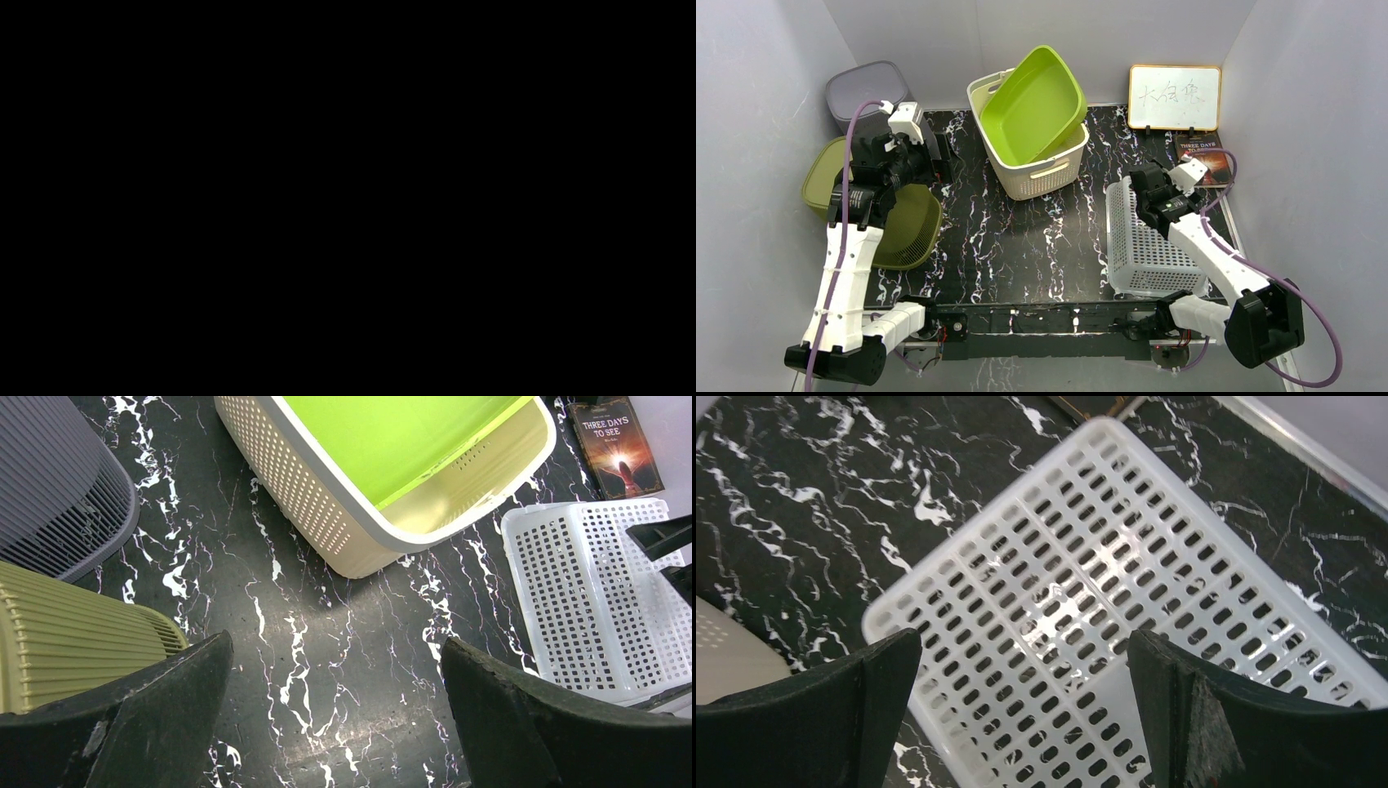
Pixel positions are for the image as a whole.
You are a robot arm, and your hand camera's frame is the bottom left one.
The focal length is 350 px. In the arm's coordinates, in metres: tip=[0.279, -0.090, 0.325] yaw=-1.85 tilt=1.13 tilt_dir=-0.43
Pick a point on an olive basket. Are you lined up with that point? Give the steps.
Olive basket: pixel (65, 641)
Going straight down, the gripper lands at: (267, 666)
Gap right in the picture ≈ -0.119 m
Gap up in the picture ≈ 0.001 m
Picture right, in the arm's axes = (cos(yaw), sin(yaw)) = (cos(-1.85), sin(-1.85)) = (-0.276, -0.961)
Picture up, in the arm's axes = (-sin(yaw), cos(yaw)) = (0.961, -0.276)
Move = gap right × picture right + gap up × picture up = -0.119 × (-0.276, -0.961) + 0.001 × (0.961, -0.276) = (0.034, 0.114) m
Target = tip + move = (0.279, -0.090) + (0.034, 0.114) = (0.313, 0.024) m
Distance to move = √(0.034² + 0.114²) = 0.119 m
Lined up (within 0.02 m)? 0.119 ≥ 0.02, so no
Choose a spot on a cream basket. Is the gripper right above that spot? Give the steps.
Cream basket: pixel (310, 502)
Going straight down, the gripper lands at: (267, 666)
Gap right in the picture ≈ 0.029 m
Gap up in the picture ≈ 0.175 m
Picture right, in the arm's axes = (cos(yaw), sin(yaw)) = (cos(-1.85), sin(-1.85)) = (-0.276, -0.961)
Picture up, in the arm's axes = (-sin(yaw), cos(yaw)) = (0.961, -0.276)
Move = gap right × picture right + gap up × picture up = 0.029 × (-0.276, -0.961) + 0.175 × (0.961, -0.276) = (0.160, -0.076) m
Target = tip + move = (0.279, -0.090) + (0.160, -0.076) = (0.439, -0.166) m
Distance to move = √(0.160² + (-0.076)²) = 0.177 m
Lined up (within 0.02 m)? 0.177 ≥ 0.02, so no
